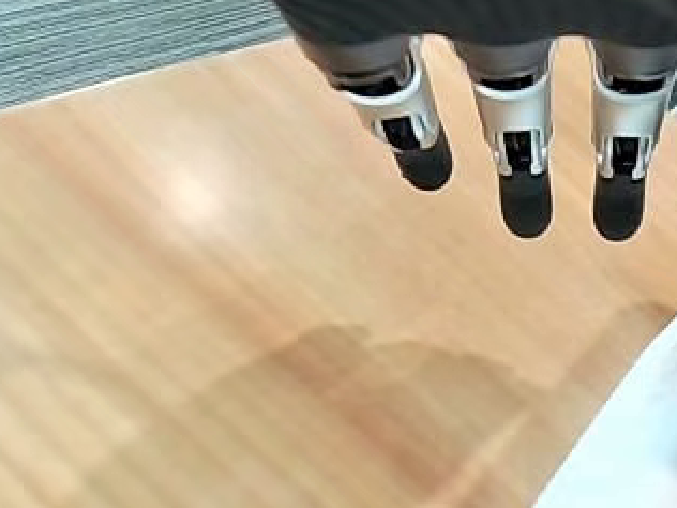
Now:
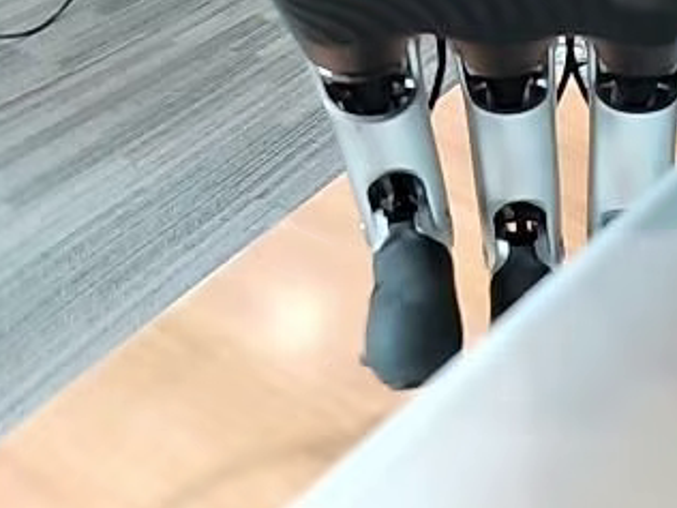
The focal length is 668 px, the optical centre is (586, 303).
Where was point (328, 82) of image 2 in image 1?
on the gripper
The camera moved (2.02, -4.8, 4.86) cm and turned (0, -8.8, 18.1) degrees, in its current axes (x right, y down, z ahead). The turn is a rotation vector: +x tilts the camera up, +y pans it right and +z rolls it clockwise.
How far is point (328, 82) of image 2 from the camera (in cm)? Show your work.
Match in image 1: it moves with the camera, so can't triangulate
Estimated depth ≈ 10.6 cm
